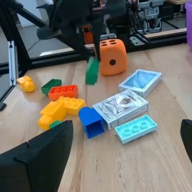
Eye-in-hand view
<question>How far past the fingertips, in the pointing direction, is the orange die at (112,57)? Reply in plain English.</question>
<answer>In the gripper's forward direction, the gap from the tips to the orange die at (112,57) measures 0.356 m.</answer>
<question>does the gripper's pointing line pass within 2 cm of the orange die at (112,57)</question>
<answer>yes</answer>
